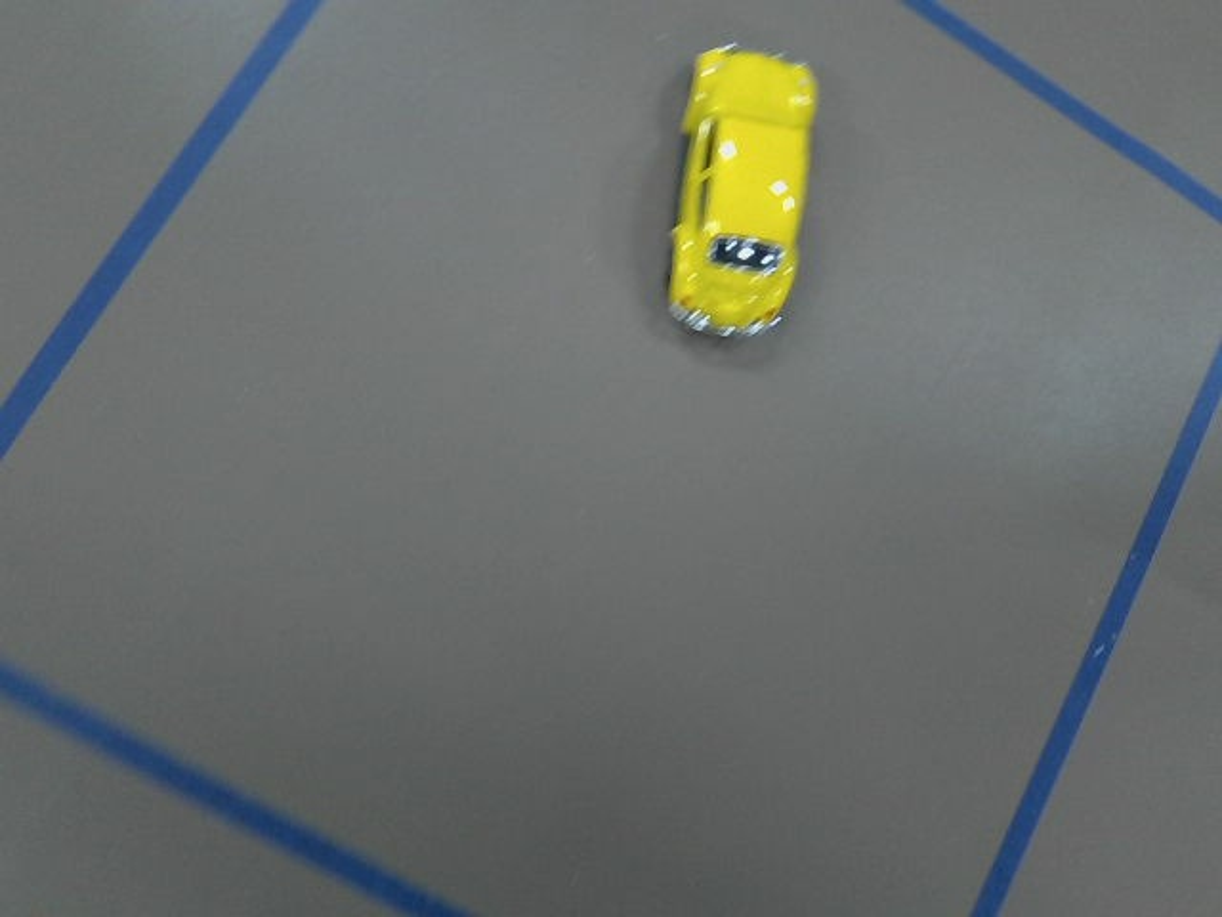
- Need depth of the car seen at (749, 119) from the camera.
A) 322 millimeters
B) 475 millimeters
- A)
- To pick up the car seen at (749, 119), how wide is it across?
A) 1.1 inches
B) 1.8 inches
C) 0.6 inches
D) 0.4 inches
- B)
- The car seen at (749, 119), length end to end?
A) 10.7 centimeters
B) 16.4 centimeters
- A)
